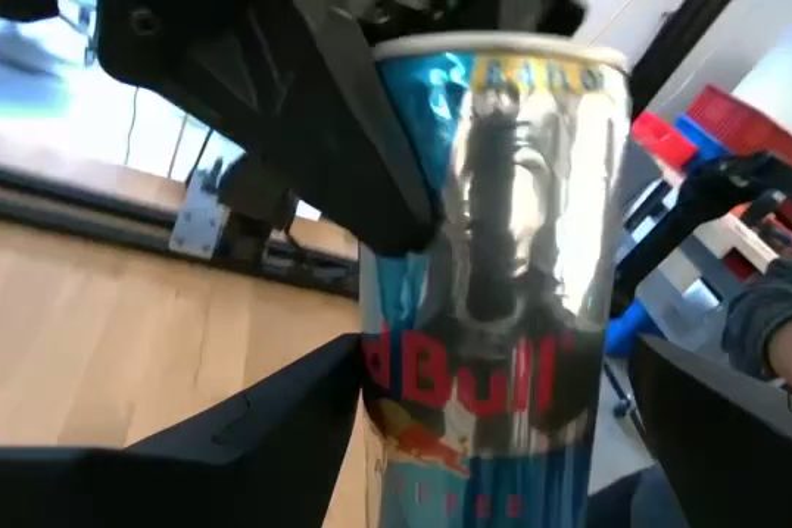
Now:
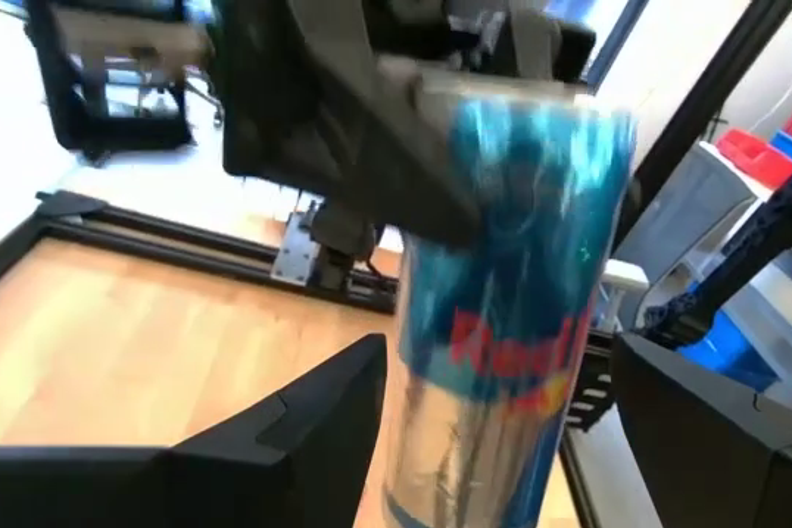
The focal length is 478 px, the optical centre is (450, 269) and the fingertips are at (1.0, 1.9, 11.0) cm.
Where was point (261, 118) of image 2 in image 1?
[165, 14]
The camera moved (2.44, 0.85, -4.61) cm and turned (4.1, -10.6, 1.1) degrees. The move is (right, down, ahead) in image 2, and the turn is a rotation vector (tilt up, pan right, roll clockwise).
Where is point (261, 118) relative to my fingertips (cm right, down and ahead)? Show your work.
Same point in image 1: (165, 14)
Lens distortion: small
With the camera's turn undone = (165, 14) rotated by (-4.1, 10.6, -1.1) degrees = (277, 79)
Shift in y = 79 - 118 = -39 px
Pixels from centre = 79 - 269 = -190 px
Depth = (focal length * move down - pixels from centre * move ahead) / shift = (478 * 0.85 - (-190) * (-4.61)) / (-39) = (406.3 - 875.9) / (-39) = -469.6 / (-39) = 12.0 cm
Right of the camera = (x - centre x) * depth / focal length = (261 - 450) * 12.0 / 478 = -4.7 cm
Down from the camera = (y - centre y) * depth / focal length = (118 - 269) * 12.0 / 478 = -3.8 cm
From the fingertips = (right, down, depth) - fingertips = (-4.7, -3.8, 12.0) - (1.0, 1.9, 11.0) = (-5.7, -5.7, 1.0) cm
Between the fingers? no
